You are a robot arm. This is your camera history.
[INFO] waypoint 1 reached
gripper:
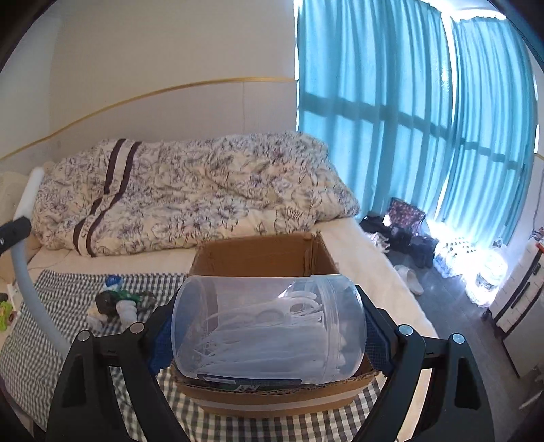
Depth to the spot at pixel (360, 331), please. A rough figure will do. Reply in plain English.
Somewhere near 8 cm.
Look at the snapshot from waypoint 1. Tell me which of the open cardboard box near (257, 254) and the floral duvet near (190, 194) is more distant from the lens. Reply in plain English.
It would be the floral duvet.
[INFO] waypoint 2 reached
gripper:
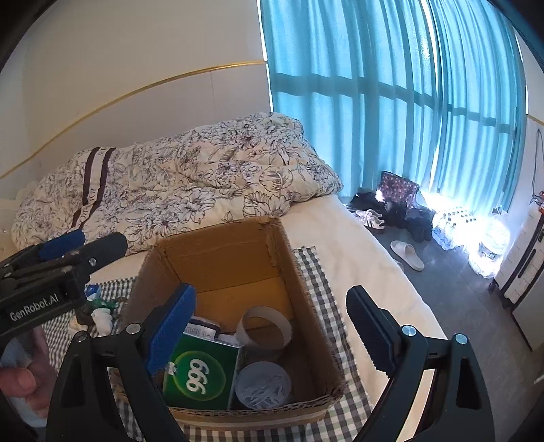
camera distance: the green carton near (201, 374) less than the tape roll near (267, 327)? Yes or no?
yes
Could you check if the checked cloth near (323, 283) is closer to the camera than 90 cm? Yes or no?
yes
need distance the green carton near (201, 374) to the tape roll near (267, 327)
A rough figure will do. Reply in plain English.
Roughly 17 cm in a straight line.
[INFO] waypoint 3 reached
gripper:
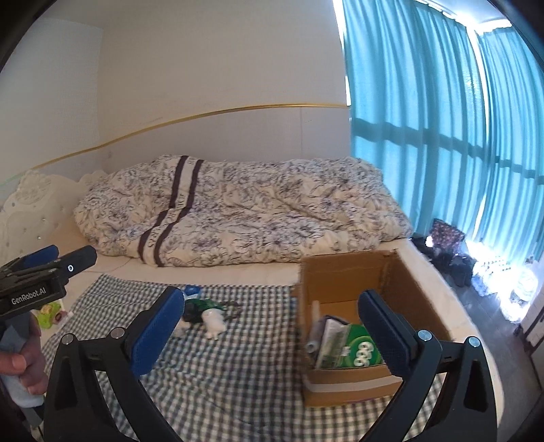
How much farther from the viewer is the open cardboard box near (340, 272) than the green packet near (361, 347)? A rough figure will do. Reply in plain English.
The open cardboard box near (340, 272) is farther by 19 cm.
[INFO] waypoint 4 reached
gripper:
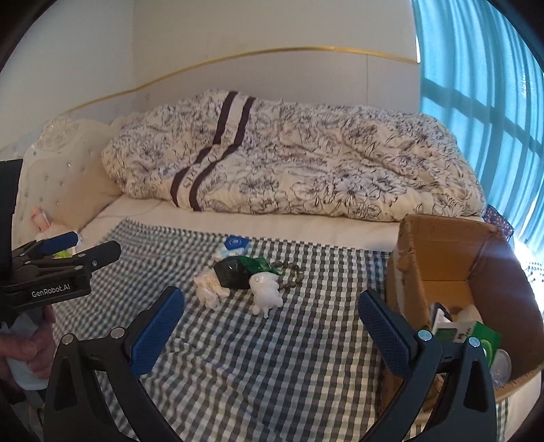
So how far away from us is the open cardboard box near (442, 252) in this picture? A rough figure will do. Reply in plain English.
28 cm from the camera.
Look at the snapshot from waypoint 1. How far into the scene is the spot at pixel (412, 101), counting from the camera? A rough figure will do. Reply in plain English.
Around 119 cm.
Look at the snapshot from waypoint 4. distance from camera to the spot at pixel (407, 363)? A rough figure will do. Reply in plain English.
Around 5 cm.
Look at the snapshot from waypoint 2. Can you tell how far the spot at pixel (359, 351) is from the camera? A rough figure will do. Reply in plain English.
It's about 26 cm away.
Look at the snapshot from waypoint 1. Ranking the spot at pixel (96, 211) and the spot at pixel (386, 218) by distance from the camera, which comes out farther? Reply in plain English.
I think the spot at pixel (386, 218).
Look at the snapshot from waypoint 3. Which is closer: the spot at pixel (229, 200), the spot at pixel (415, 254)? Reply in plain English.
the spot at pixel (415, 254)
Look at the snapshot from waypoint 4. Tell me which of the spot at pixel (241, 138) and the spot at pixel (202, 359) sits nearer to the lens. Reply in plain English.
The spot at pixel (202, 359) is closer.
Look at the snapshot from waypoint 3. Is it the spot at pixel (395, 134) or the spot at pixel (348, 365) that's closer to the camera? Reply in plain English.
The spot at pixel (348, 365).
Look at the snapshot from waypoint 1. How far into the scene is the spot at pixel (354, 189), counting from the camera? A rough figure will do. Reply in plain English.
Depth: 156 cm.
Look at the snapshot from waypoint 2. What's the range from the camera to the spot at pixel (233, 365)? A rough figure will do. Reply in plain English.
I'd estimate 18 cm.
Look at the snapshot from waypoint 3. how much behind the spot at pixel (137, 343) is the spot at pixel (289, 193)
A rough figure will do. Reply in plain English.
Approximately 83 cm.
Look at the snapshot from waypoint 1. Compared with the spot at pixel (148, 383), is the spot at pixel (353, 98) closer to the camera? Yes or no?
no
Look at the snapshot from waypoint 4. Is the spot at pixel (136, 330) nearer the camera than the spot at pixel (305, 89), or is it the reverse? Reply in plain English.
That's the spot at pixel (136, 330).
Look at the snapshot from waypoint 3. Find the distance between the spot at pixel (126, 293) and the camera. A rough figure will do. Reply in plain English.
Roughly 57 cm from the viewpoint.
